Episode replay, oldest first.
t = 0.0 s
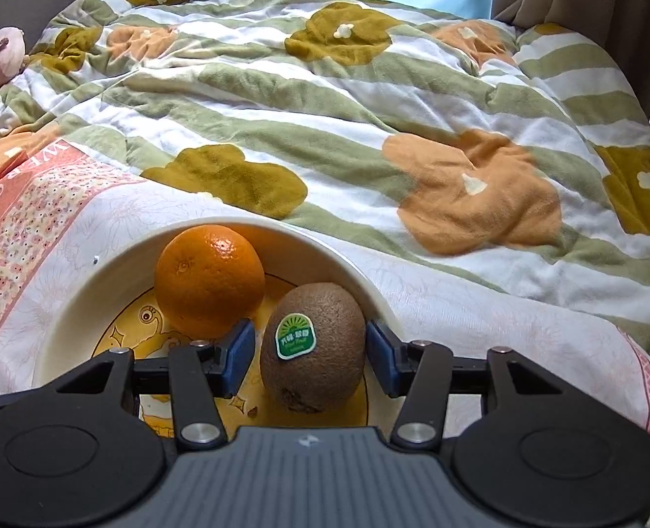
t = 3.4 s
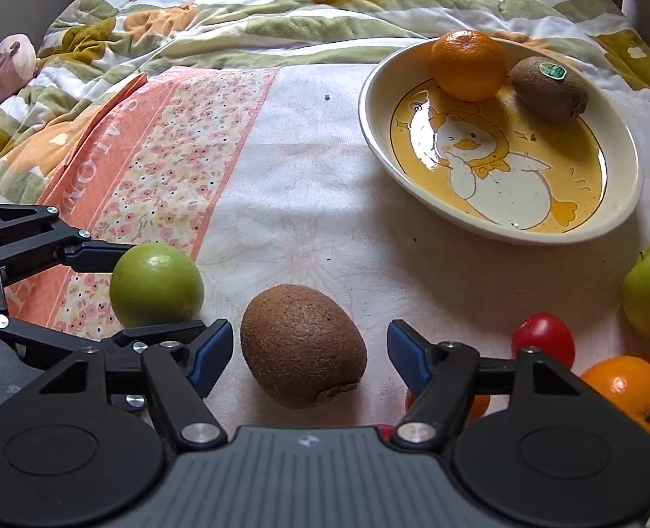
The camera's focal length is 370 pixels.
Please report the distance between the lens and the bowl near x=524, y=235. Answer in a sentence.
The image puts the bowl near x=524, y=235 at a depth of 15.6 cm.
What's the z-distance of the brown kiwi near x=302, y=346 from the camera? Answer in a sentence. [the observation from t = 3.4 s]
The estimated depth of the brown kiwi near x=302, y=346 from the camera is 14.8 cm.
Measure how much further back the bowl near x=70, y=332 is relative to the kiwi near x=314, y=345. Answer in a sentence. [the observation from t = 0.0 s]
The front-to-back separation from the kiwi near x=314, y=345 back to the bowl near x=70, y=332 is 4.7 cm.
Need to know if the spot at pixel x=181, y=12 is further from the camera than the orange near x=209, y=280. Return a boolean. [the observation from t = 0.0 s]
True
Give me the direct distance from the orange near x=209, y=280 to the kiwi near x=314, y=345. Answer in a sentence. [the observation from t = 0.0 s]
The estimated distance from the kiwi near x=314, y=345 to the orange near x=209, y=280 is 6.6 cm.
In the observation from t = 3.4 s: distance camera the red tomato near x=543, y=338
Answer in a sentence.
The red tomato near x=543, y=338 is at a depth of 14.6 cm.
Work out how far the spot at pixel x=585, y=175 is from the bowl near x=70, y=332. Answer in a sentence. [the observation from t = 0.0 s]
The distance of the spot at pixel x=585, y=175 from the bowl near x=70, y=332 is about 65.0 cm.
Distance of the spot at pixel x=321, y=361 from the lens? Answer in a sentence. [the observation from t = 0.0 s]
The camera sees the spot at pixel x=321, y=361 at a depth of 12.6 cm.
